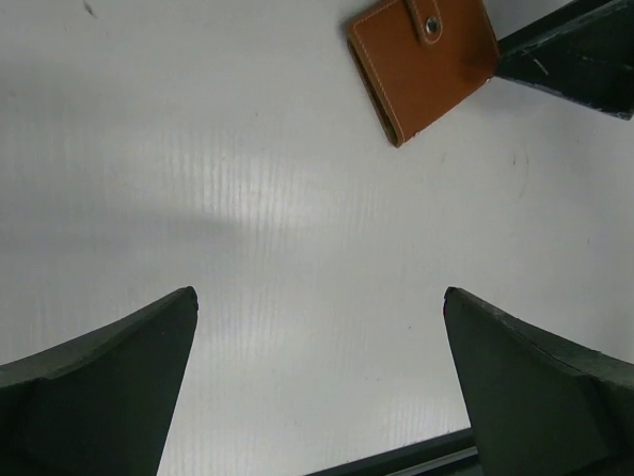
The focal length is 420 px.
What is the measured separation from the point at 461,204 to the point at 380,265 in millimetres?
81

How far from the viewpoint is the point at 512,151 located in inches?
12.77

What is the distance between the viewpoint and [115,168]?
0.662 ft

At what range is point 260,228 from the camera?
24.0 cm

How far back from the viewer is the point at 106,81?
0.639 feet

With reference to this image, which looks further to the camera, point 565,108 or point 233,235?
point 565,108

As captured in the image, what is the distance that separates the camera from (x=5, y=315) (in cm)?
19.1

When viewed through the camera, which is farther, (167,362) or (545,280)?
(545,280)

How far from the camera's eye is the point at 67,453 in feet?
0.244

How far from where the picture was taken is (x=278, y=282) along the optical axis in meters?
0.250

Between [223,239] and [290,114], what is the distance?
0.079 metres

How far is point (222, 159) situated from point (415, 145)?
5.15 inches

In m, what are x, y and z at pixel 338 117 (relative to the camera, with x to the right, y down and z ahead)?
(0.013, -0.072, 0.252)

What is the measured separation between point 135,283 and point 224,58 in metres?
0.124

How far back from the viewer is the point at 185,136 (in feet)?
0.701

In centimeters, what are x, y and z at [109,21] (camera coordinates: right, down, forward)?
(-9.4, -9.8, 19.2)

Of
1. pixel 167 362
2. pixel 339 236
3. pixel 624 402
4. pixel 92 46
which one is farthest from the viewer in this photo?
pixel 339 236

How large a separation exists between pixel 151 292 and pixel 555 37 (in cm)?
26.3

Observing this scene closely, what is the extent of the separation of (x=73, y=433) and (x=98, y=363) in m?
0.014

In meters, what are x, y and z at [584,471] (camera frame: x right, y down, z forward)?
(0.045, 0.040, 0.069)

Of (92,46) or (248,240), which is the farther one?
(248,240)

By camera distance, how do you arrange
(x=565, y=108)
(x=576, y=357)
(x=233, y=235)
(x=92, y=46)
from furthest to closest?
(x=565, y=108)
(x=233, y=235)
(x=92, y=46)
(x=576, y=357)

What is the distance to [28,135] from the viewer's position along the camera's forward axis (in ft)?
0.606
